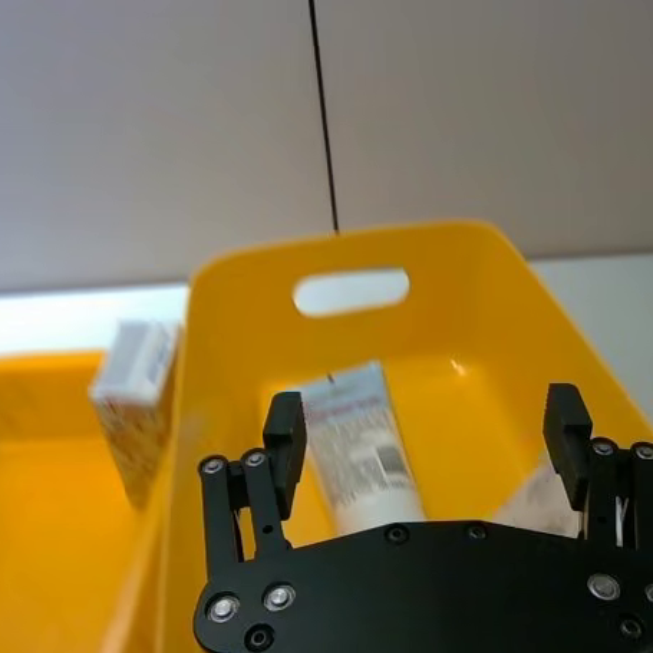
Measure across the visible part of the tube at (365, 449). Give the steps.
Physical span ~ 5.4 cm
Opposite edges: (313, 465), (400, 440)
Span in pixels = sqrt((400 - 313)**2 + (465 - 440)**2) = 91 px
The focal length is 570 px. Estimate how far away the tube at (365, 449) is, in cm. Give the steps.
Depth = focal length * physical span / span in pixels = 570 * 5.4 / 91 = 33.8 cm
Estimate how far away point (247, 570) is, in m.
0.112
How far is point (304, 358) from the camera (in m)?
0.397
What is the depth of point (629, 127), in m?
0.441
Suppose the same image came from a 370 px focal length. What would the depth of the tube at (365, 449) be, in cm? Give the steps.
Depth = focal length * physical span / span in pixels = 370 * 5.4 / 91 = 22.0 cm
